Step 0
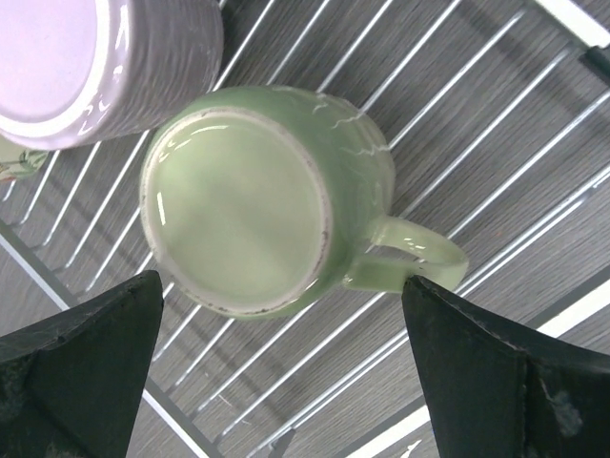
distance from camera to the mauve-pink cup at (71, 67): 0.15 m
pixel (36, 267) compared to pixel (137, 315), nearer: Pixel (137, 315)
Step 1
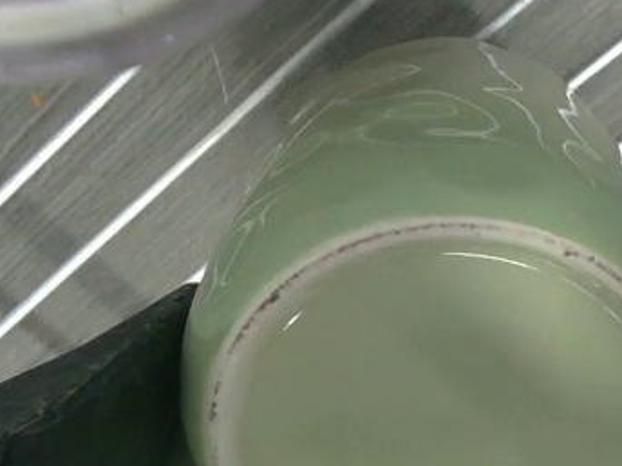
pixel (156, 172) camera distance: 0.25 m
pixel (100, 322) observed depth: 0.28 m
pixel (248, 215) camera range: 0.12 m
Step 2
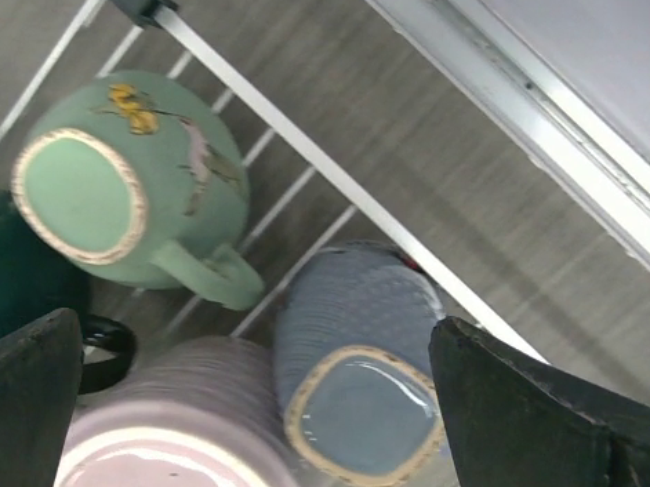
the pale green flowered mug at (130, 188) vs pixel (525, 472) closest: Pixel (525, 472)
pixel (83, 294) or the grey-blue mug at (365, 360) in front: The grey-blue mug at (365, 360)
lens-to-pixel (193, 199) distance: 0.21 m
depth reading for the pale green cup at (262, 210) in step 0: 0.13 m
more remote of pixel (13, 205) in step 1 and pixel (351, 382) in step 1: Pixel (13, 205) in step 1
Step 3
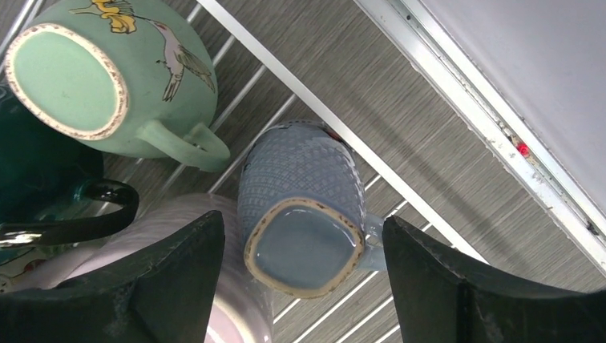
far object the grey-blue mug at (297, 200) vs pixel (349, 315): Pixel (349, 315)
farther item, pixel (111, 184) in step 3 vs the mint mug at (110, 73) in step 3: Pixel (111, 184) in step 3
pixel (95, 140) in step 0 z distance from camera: 0.17 m
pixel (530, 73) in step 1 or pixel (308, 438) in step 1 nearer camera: Pixel (308, 438) in step 1
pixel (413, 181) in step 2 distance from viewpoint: 0.29 m
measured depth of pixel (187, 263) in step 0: 0.15 m
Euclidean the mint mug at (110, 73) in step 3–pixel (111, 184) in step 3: 0.08 m
